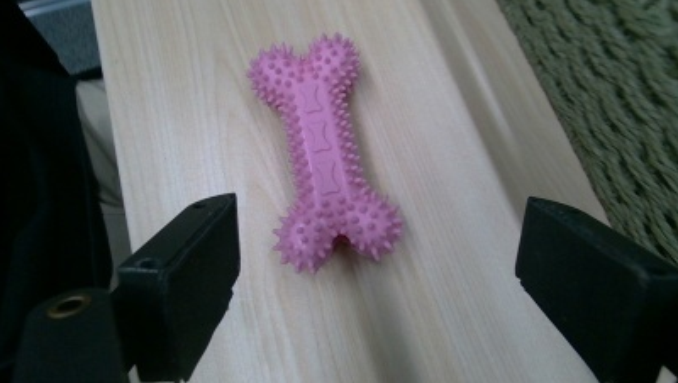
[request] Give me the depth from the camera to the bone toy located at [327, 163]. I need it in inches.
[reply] 6.7 inches.
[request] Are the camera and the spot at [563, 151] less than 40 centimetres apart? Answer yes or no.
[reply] Yes.
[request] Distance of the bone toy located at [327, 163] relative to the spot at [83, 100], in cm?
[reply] 26.2 centimetres.
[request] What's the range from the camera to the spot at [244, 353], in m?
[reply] 0.175 metres.
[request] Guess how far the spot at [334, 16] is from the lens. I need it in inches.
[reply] 8.8 inches.
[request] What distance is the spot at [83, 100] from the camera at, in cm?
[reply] 31.1 centimetres.
